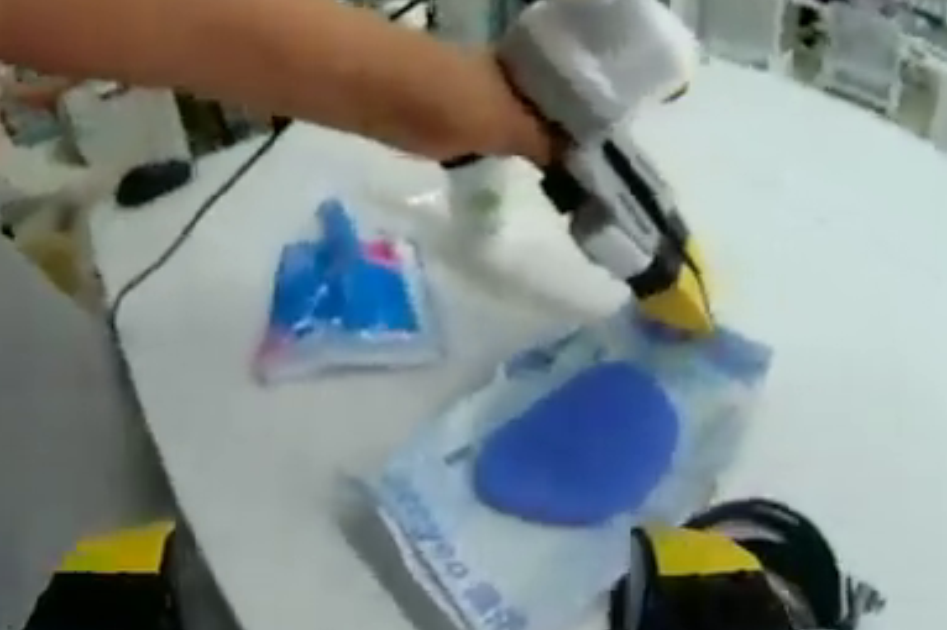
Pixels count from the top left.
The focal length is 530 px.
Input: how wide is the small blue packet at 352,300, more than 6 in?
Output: no
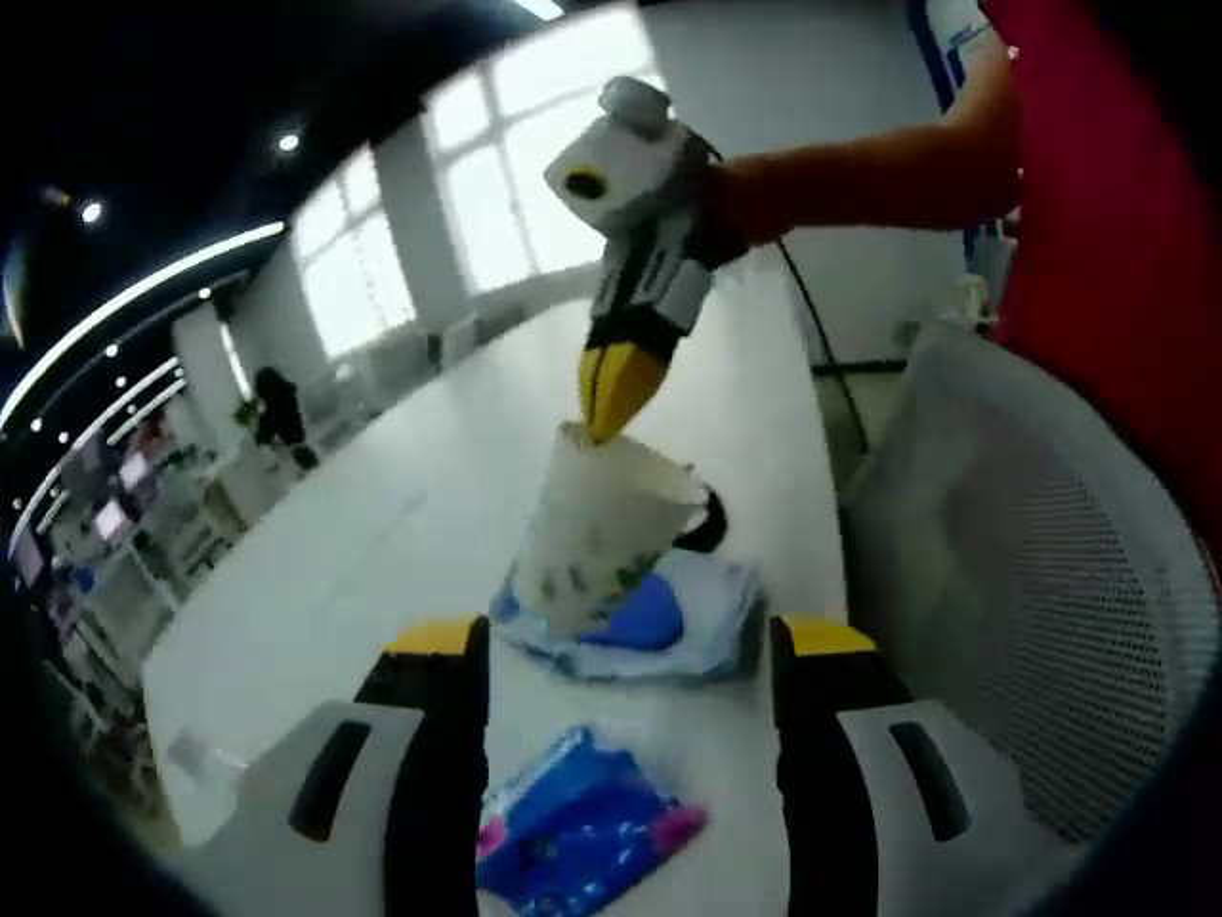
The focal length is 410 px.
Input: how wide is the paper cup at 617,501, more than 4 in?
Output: no
